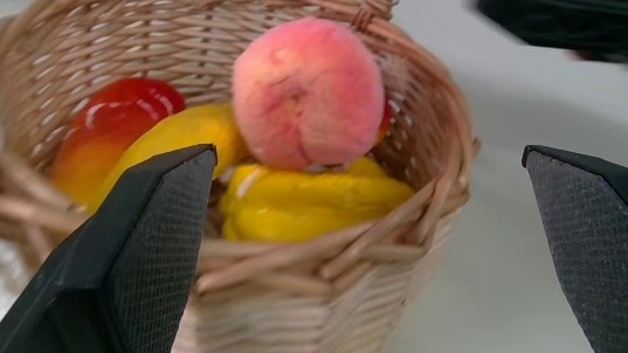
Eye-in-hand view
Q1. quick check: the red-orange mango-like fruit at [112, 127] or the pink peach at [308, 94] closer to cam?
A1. Comparing how far the red-orange mango-like fruit at [112, 127] and the pink peach at [308, 94] are from the camera, the nearer is the pink peach.

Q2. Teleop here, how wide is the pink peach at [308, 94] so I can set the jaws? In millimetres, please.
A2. The real-world width of the pink peach at [308, 94] is close to 63 millimetres.

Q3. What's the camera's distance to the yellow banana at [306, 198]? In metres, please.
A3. The yellow banana at [306, 198] lies at roughly 0.19 metres from the camera.

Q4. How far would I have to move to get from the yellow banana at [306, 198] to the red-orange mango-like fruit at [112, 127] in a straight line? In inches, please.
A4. A straight line from the yellow banana at [306, 198] to the red-orange mango-like fruit at [112, 127] would be 4 inches long.

